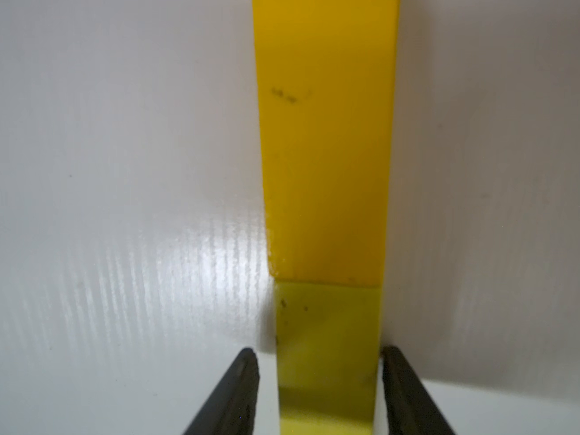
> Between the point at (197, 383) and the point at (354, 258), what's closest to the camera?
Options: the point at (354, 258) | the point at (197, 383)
the point at (354, 258)
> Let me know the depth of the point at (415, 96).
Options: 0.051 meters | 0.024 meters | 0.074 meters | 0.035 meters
0.074 meters
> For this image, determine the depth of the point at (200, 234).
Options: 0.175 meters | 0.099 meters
0.099 meters
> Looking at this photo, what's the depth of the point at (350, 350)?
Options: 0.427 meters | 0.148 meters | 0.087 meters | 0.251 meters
0.087 meters
